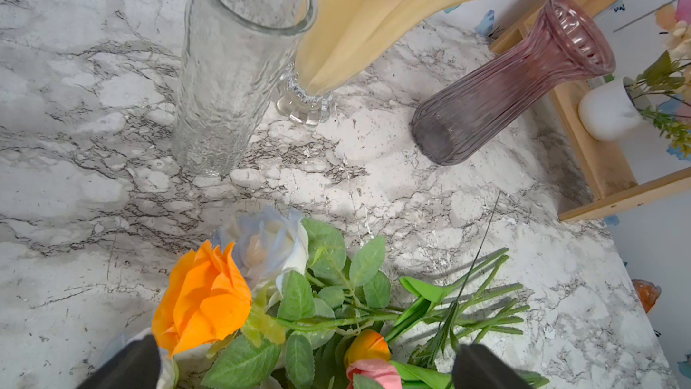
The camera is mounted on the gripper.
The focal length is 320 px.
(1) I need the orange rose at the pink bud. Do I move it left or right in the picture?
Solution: right
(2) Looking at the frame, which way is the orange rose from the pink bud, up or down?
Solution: up
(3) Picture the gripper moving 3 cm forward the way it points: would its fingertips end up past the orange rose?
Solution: no
